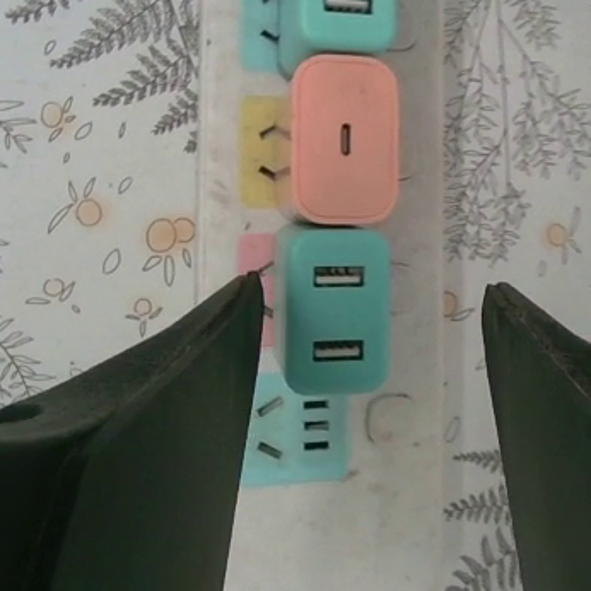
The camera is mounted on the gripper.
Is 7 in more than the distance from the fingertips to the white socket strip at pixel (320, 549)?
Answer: Yes.
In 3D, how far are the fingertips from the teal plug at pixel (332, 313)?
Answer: It's 1.7 cm.
